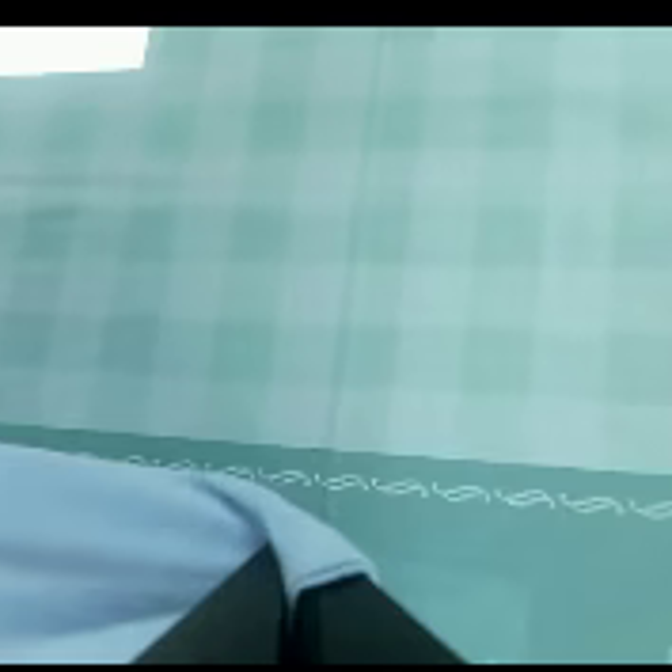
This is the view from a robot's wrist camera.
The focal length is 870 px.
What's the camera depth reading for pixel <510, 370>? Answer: Roughly 52.5 centimeters
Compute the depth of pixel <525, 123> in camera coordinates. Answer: Roughly 56.6 centimeters
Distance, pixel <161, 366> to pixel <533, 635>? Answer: Roughly 28.4 centimeters
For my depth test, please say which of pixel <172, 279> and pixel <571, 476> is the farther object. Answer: Pixel <172, 279>
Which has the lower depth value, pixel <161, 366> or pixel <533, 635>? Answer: Pixel <533, 635>
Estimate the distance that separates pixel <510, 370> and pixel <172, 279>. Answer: Roughly 23.2 centimeters
